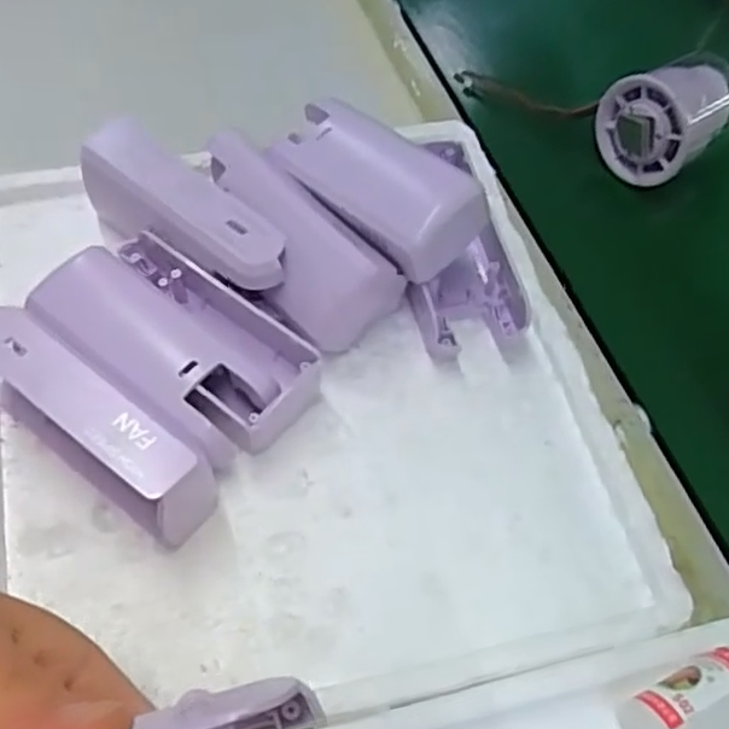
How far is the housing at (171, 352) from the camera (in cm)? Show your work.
Opposite edges: (76, 254), (286, 429)
Physical span: about 11.3 cm
Apparent span = sqrt((286 - 76)^2 + (429 - 254)^2) = 273 px
Focal length: about 770 px
Distance = focal length * physical span / apparent span = 770 * 11.3 / 273 = 31.9 cm
